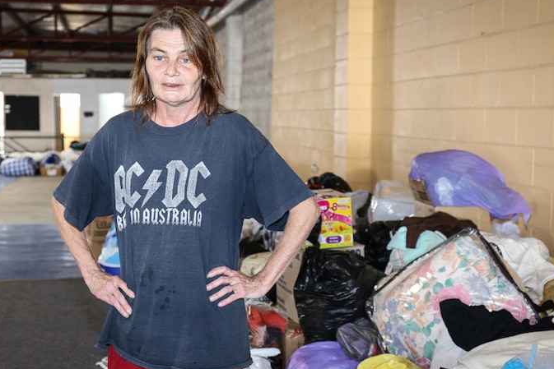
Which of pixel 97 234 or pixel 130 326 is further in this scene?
pixel 97 234

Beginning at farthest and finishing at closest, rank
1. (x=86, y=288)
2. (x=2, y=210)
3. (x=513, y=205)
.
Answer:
(x=2, y=210) → (x=86, y=288) → (x=513, y=205)

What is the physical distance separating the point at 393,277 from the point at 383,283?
0.06 metres

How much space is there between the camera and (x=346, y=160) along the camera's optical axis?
22.1 ft

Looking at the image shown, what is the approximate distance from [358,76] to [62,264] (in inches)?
125

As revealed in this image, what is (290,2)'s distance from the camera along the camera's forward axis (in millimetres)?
9293

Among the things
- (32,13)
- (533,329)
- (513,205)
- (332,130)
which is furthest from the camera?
(32,13)

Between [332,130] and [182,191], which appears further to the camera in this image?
[332,130]

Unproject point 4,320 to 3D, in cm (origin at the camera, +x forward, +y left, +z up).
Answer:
(471, 177, -89)

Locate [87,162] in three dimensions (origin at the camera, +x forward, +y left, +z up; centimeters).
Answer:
(186, 48, 6)

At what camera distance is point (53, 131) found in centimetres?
2275

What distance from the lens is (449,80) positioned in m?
5.08

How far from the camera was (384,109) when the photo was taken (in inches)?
251

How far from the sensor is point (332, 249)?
3719 mm

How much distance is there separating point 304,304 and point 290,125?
19.5 ft

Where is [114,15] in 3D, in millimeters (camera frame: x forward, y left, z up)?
(16284, 3596, 3758)

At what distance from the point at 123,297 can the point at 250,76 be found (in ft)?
34.4

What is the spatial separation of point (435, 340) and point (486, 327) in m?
0.22

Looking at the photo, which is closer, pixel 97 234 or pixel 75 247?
pixel 75 247

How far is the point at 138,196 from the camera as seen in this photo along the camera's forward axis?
175 centimetres

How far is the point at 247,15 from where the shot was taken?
1223 cm

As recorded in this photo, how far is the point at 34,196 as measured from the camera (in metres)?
11.5

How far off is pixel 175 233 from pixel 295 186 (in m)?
0.32
